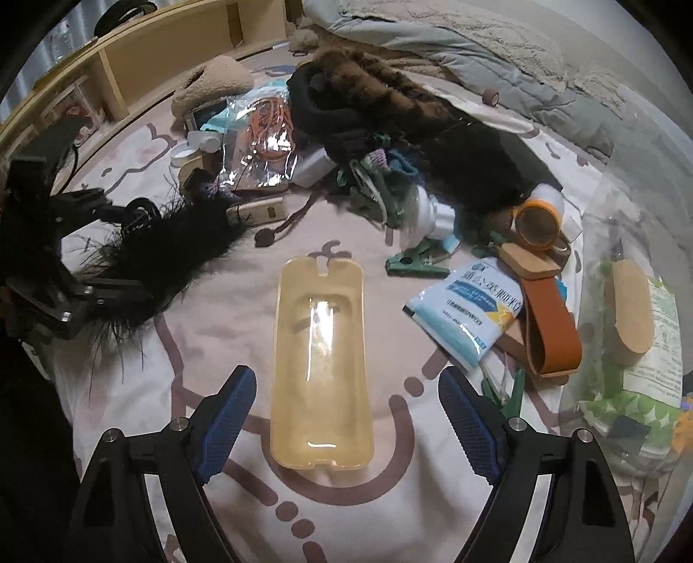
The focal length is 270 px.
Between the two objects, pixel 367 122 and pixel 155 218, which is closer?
pixel 155 218

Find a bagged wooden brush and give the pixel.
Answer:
[632,312]

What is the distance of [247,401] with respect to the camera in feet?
0.33

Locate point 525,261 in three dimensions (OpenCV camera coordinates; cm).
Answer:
(14.1, -3.0, 18.0)

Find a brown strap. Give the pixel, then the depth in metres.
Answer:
(550,341), 0.139 metres

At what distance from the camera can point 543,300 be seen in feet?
0.53

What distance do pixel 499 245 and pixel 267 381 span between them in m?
0.21

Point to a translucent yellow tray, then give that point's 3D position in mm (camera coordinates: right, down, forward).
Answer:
(323, 363), at (-17, 42, 171)

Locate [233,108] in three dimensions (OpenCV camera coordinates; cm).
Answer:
(-13.5, -22.2, 23.0)

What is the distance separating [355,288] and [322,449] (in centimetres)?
11.2

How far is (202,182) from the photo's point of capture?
0.24 m

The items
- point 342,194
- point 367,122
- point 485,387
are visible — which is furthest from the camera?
point 342,194

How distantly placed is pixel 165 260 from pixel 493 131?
328mm

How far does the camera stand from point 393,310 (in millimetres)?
191

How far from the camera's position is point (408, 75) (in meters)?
0.48

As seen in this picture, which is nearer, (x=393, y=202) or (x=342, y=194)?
(x=393, y=202)

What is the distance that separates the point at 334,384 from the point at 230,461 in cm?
8.5

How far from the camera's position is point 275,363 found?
6.66 inches

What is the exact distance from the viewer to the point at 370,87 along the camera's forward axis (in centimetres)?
18.0

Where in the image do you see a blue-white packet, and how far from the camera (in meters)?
(468,312), 0.173 meters

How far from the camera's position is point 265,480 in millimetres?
127

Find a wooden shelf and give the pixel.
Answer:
(130, 65)
